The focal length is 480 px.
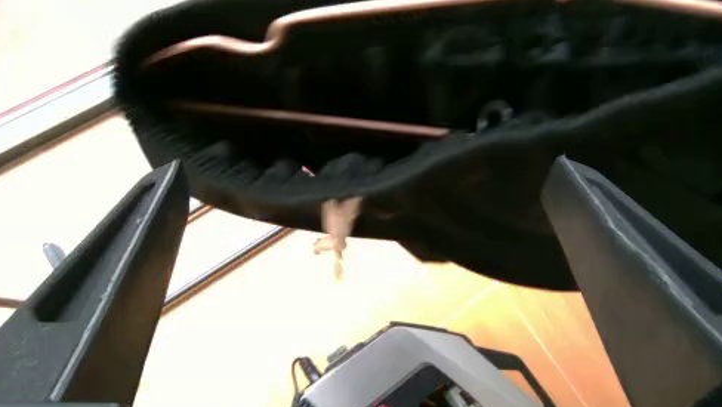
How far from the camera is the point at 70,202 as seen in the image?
1253mm

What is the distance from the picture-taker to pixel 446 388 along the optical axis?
3.278ft

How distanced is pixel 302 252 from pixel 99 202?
1.862 feet

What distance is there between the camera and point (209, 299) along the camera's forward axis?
1235 mm

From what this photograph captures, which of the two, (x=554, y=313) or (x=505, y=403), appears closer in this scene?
(x=505, y=403)

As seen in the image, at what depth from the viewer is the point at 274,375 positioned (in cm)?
120.2

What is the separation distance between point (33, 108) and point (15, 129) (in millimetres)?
72

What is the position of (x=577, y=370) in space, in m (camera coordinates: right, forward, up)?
(0.556, 1.276, -0.431)

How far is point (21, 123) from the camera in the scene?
48.69 inches

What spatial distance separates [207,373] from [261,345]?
0.476 ft

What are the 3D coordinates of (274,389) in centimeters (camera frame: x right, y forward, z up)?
(-21.8, 119.1, -46.2)

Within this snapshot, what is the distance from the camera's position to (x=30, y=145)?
1254 mm

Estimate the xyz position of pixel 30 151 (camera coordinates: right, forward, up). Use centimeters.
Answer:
(-92.2, 127.5, 14.5)

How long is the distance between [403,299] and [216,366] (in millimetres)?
513

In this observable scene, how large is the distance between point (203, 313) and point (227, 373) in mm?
164

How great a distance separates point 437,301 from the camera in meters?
1.33

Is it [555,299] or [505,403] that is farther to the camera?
[555,299]

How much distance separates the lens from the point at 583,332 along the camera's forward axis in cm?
131.2

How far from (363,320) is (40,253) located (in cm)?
86.1

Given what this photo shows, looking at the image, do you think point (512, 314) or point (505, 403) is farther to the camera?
point (512, 314)

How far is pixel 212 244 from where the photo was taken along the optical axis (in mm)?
1280
